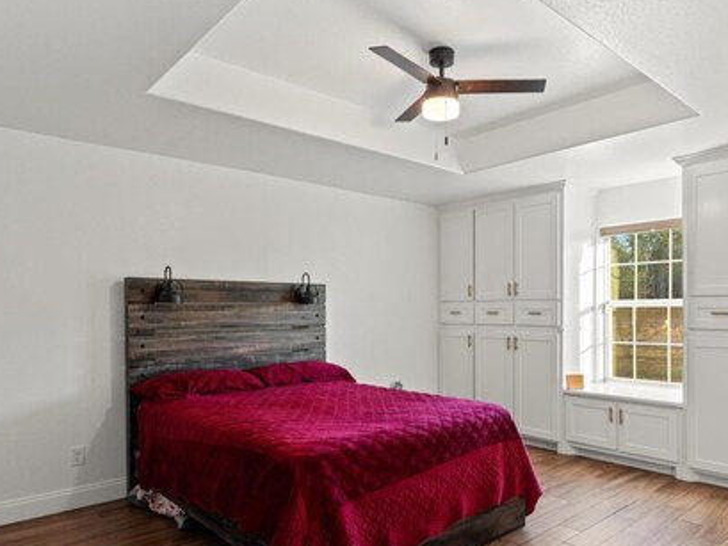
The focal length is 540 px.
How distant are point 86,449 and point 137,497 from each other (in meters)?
0.46

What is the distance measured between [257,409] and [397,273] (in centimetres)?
256

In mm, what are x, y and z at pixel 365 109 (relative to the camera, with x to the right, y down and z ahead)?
(25, -1075, 3672)

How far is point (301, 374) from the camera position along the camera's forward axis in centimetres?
410

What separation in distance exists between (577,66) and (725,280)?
1.83 m

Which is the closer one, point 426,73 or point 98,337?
point 426,73

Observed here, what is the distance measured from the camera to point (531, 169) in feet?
13.7

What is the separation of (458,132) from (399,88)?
985mm

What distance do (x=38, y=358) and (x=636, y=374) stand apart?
4598 millimetres

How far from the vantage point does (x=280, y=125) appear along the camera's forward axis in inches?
129

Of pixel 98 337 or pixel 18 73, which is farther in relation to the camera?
pixel 98 337

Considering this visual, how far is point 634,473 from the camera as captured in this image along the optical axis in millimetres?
3851

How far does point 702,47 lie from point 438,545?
253 centimetres

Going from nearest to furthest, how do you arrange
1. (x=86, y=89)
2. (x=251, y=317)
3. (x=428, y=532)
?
(x=428, y=532) < (x=86, y=89) < (x=251, y=317)

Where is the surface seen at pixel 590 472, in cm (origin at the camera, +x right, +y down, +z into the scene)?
(174, 153, 393)

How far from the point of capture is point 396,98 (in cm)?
349

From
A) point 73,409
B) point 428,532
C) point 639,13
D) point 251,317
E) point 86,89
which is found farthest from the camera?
point 251,317

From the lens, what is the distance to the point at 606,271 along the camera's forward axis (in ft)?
16.0

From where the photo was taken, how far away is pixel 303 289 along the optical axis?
4.48 meters

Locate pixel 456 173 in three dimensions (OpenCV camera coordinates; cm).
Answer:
(75, -78, 432)

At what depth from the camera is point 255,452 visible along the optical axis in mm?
2364

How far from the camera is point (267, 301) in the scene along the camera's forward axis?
434cm

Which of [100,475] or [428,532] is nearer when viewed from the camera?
[428,532]
